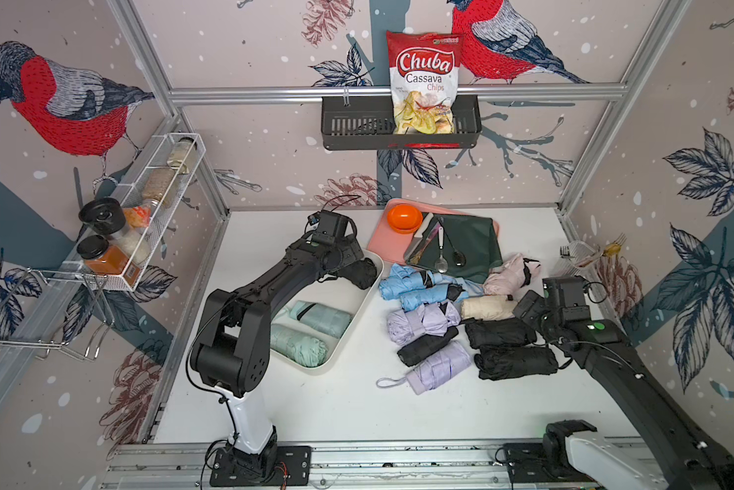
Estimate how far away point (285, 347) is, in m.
0.868
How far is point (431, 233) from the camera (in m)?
1.157
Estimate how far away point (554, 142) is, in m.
1.114
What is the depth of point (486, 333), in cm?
89.2
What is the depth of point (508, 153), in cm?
115.0
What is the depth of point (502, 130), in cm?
108.6
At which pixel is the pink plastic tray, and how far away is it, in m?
(393, 202), 1.238 m
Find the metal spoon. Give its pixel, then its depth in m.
(441, 265), 1.078 m
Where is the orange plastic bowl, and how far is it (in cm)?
(402, 219), 114.5 cm
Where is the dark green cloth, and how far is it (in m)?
(468, 246), 1.105 m
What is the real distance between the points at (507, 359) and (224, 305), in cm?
64.9
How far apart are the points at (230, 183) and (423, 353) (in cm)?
83.3
